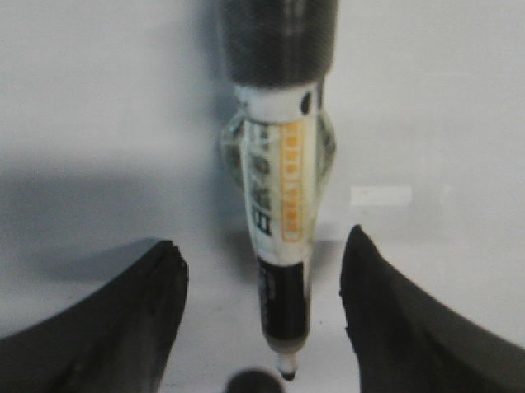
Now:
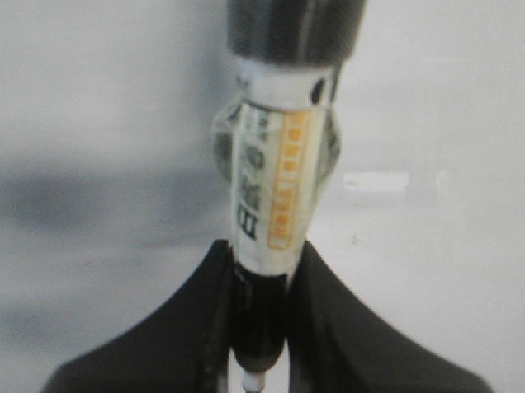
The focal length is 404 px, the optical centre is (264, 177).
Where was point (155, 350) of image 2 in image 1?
on the gripper
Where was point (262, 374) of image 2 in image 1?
moved
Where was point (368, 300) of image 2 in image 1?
hidden
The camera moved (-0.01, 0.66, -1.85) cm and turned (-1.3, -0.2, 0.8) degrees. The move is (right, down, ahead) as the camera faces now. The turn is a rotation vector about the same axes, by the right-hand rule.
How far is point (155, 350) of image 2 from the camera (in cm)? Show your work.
Same point in image 1: it moves with the camera, so can't triangulate
Depth by eye ≈ 6.6 cm
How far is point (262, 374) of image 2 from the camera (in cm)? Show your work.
Same point in image 1: it moved, so can't triangulate
Depth by eye ≈ 11.9 cm
